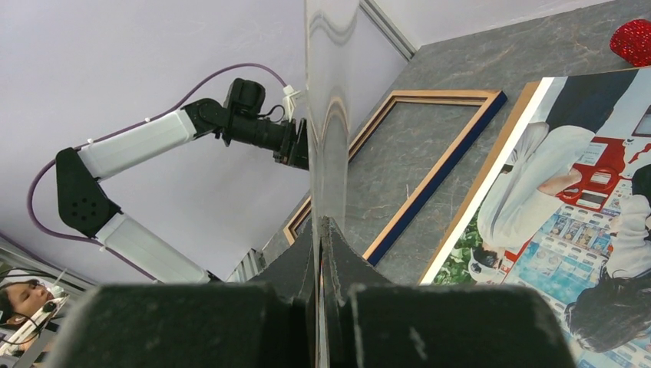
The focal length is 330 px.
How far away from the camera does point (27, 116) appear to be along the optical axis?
0.72 metres

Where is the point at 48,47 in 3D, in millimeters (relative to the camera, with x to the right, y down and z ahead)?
(-588, -296, 702)

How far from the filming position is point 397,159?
2.121 ft

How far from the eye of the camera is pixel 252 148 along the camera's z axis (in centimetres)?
88.7

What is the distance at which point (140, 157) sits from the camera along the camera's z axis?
22.17 inches

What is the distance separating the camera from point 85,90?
2.431ft

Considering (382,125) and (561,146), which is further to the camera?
(382,125)

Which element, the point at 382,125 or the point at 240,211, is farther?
the point at 240,211

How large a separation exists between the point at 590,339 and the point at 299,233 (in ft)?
1.94

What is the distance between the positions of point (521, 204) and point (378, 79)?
69.1 cm

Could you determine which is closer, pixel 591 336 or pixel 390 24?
pixel 591 336

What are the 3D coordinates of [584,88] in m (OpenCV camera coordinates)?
(0.273, -0.101, 0.343)

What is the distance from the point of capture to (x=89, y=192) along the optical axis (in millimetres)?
510

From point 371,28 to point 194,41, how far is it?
46.4cm

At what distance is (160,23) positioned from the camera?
2.476ft

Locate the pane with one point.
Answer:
[325, 115]

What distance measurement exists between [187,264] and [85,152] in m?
0.24

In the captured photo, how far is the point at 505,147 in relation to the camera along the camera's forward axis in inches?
15.56
